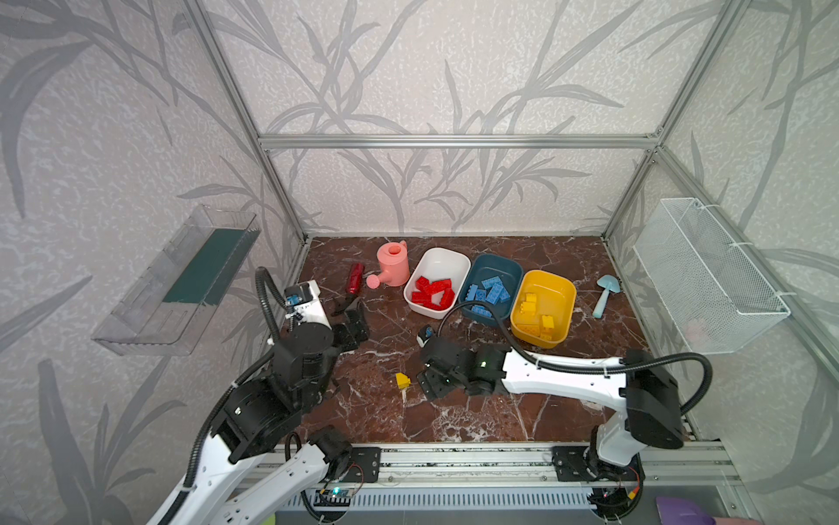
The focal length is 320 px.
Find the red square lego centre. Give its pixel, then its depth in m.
(422, 283), 1.040 m
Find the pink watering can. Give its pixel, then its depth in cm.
(393, 256), 101.2 cm
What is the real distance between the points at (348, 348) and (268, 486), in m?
0.271
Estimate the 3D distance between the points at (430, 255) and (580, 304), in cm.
51.3
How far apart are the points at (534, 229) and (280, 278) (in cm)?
96.3
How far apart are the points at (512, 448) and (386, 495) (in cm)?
31.1
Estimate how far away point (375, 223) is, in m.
1.235
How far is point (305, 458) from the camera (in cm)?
61.4
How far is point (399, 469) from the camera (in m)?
0.747
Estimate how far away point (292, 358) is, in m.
0.400
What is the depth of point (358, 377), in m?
0.888
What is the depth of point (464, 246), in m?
1.199
